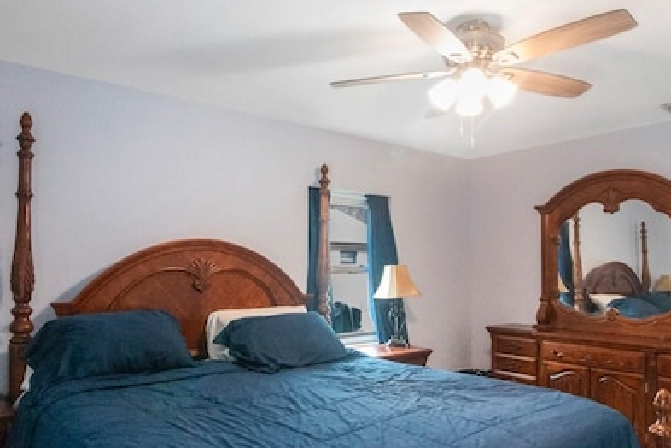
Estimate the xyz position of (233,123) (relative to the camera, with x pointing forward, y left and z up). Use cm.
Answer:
(351, 71, 67)

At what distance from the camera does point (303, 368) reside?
108 inches

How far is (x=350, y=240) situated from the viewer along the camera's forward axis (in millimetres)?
4376

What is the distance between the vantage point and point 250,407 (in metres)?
1.92

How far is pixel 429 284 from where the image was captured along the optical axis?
185 inches

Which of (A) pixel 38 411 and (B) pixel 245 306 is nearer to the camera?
(A) pixel 38 411

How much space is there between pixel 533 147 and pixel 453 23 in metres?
2.70

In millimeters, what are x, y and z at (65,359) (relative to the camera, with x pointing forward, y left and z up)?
(2220, 1236, -621)

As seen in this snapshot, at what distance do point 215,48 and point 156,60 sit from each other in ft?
1.20

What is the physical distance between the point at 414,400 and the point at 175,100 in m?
2.34

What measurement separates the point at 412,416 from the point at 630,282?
293 cm

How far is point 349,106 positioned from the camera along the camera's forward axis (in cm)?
350

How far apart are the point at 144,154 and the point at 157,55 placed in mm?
686

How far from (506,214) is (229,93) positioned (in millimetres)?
2858

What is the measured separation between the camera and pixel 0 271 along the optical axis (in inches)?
98.6

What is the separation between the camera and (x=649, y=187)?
396 centimetres

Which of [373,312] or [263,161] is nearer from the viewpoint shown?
[263,161]

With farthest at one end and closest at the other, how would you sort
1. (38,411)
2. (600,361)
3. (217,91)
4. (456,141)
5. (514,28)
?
(456,141), (600,361), (217,91), (514,28), (38,411)

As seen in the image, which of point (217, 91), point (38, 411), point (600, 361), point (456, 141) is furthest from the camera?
point (456, 141)

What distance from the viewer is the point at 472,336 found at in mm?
5017

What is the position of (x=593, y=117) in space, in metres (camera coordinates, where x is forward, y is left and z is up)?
(3.89, -1.83, 0.75)

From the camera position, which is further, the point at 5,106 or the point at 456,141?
the point at 456,141

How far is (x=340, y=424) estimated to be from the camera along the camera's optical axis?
1707mm
